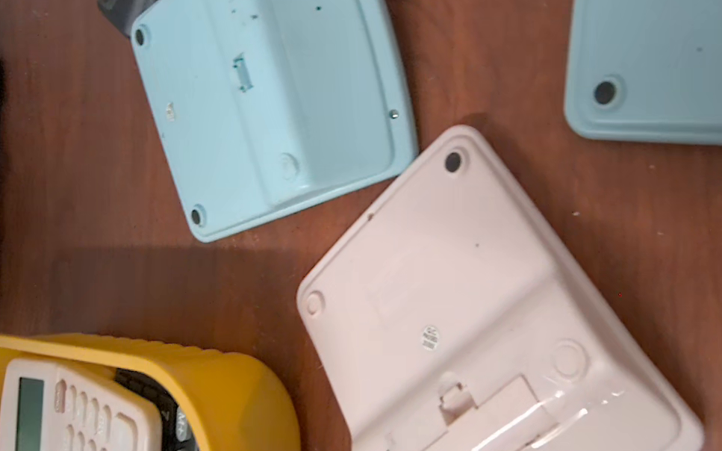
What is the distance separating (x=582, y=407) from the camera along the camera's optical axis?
156mm

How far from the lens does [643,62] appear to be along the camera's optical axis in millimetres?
160

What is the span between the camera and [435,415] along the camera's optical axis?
18.6 centimetres

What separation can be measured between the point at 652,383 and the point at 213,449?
165 millimetres

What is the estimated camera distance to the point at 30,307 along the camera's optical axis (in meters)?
0.407

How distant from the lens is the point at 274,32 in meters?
0.221

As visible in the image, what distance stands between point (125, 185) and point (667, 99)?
1.037ft

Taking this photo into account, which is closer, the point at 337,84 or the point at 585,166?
the point at 585,166

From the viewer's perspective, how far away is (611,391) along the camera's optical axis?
0.494 feet

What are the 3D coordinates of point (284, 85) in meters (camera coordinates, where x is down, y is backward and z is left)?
(-0.056, -0.221, 0.031)

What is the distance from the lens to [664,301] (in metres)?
0.168

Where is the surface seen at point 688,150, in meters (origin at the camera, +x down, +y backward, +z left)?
(-0.025, -0.164, -0.117)

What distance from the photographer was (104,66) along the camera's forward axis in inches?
14.36

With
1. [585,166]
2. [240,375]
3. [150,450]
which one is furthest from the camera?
[150,450]

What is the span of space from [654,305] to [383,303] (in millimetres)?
107

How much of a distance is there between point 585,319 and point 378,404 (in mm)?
94

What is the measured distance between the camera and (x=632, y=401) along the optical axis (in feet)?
0.493

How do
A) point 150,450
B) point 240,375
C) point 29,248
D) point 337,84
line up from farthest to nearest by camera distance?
point 29,248
point 150,450
point 240,375
point 337,84

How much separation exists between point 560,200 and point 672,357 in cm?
6.7

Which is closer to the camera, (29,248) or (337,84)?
(337,84)

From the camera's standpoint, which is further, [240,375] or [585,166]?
[240,375]

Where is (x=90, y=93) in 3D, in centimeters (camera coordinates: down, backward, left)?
(-8.4, -37.2, 18.0)

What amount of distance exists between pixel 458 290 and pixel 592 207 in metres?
0.060
